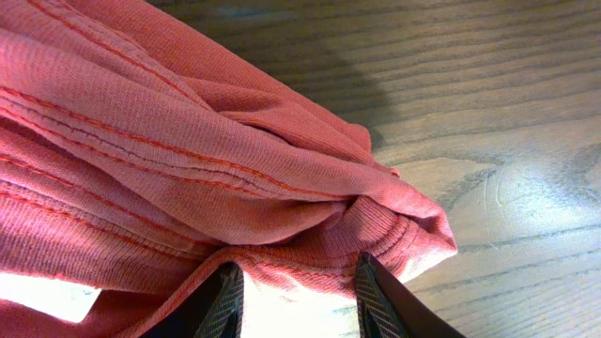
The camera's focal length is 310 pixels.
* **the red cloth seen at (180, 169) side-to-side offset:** Left by 0.03 metres.
